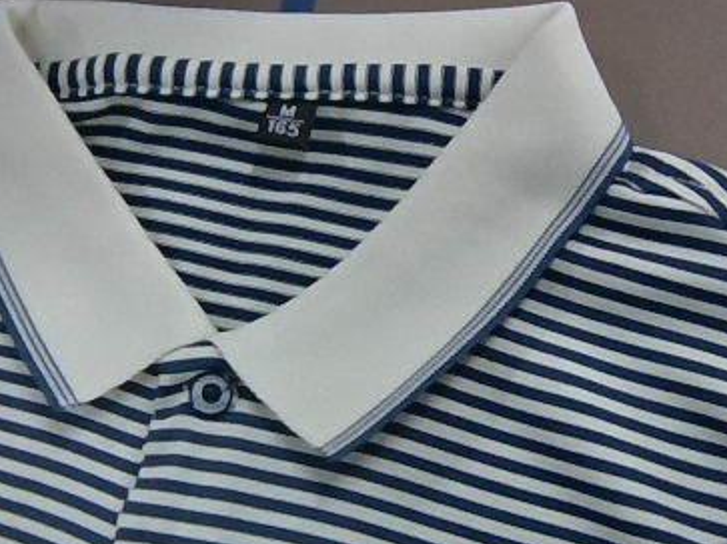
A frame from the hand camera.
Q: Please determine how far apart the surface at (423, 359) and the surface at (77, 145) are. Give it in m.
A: 0.112m
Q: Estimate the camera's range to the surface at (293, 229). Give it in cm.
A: 25.1cm
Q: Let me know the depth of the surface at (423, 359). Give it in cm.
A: 22.5cm
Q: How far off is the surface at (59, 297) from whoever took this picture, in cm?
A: 25.1cm
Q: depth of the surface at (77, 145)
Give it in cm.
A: 26.0cm
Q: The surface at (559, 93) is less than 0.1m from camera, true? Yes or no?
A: No
